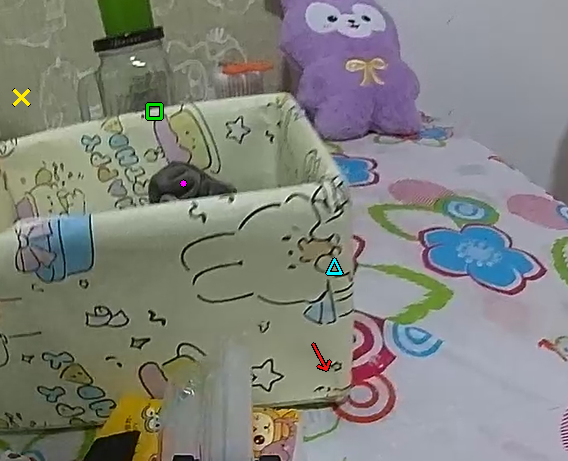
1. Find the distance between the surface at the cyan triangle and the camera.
Approximately 166 mm.
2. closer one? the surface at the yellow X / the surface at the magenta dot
The surface at the magenta dot is the nearer one.
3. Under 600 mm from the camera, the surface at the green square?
yes
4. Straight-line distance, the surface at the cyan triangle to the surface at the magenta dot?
Approximately 128 mm.
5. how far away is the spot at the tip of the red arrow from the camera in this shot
Roughly 186 mm.
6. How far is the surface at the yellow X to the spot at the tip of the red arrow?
Roughly 567 mm.
